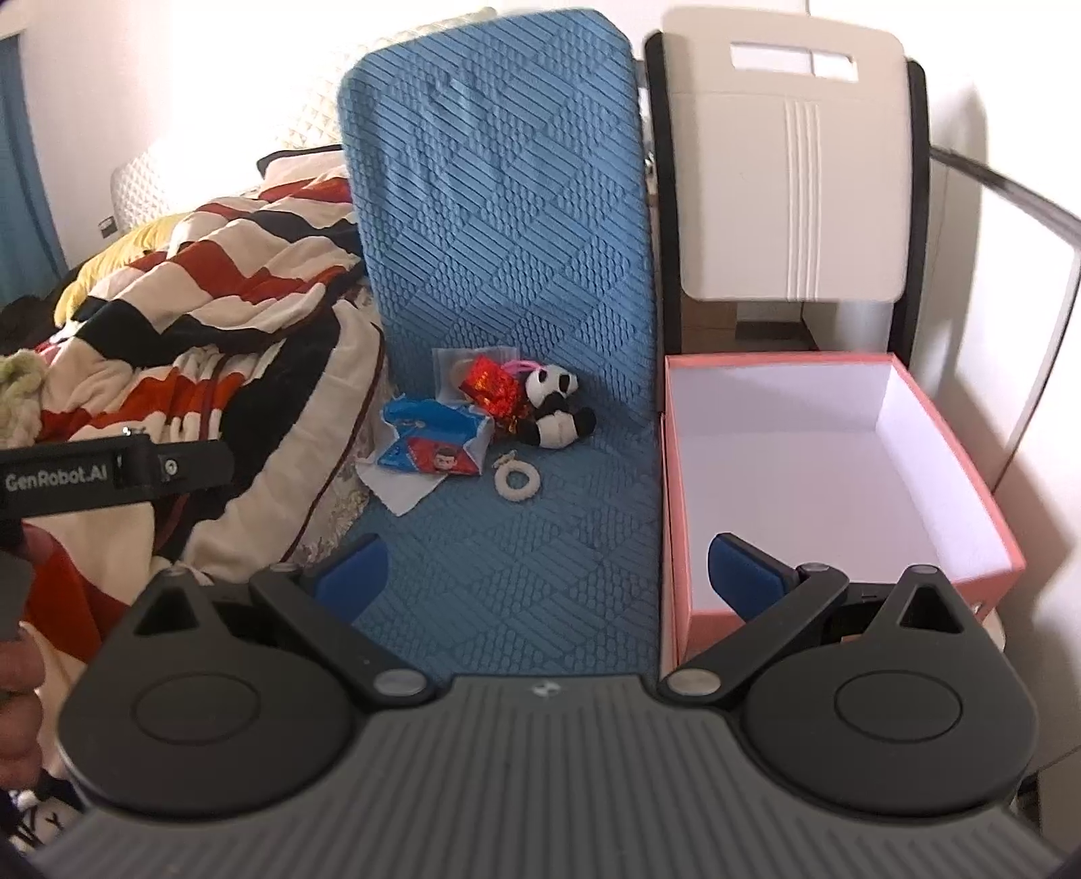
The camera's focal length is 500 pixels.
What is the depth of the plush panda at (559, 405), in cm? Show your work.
Physical span ≈ 9.9 cm
Endpoints: (553, 448), (566, 369)
Apparent span = √((566 - 553)² + (448 - 369)²) = 80 px
Depth = focal length · physical span / apparent span = 500 · 9.9 / 80 = 61.9 cm
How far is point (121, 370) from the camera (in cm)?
50.5
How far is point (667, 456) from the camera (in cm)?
52.9
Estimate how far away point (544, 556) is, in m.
0.506
